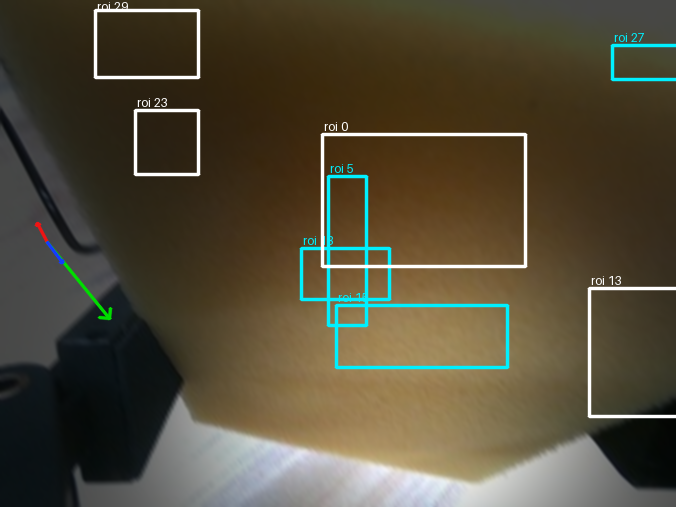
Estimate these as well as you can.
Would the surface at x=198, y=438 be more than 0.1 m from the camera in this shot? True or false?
True.
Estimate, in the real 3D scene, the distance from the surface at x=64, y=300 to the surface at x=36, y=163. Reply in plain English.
Going straight from the surface at x=64, y=300 to the surface at x=36, y=163 covers 0.090 m.
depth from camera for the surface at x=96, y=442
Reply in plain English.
By my estimate, the surface at x=96, y=442 is 0.067 m from the camera.
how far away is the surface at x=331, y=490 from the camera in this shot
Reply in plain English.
The depth of the surface at x=331, y=490 is 0.165 m.
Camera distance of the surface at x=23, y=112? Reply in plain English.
In this image, the depth of the surface at x=23, y=112 is roughly 0.259 m.
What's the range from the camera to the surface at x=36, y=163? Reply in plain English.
From where the picture was taken, the surface at x=36, y=163 is about 0.238 m away.
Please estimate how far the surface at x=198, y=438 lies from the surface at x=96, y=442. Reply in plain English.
The distance of the surface at x=198, y=438 from the surface at x=96, y=442 is about 0.111 m.
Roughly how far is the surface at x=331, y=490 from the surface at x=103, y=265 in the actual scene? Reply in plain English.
The distance from the surface at x=331, y=490 to the surface at x=103, y=265 is 0.135 m.
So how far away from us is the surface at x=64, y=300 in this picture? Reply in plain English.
The surface at x=64, y=300 has a depth from the camera of 0.195 m.
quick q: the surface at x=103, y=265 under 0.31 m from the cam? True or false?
True.
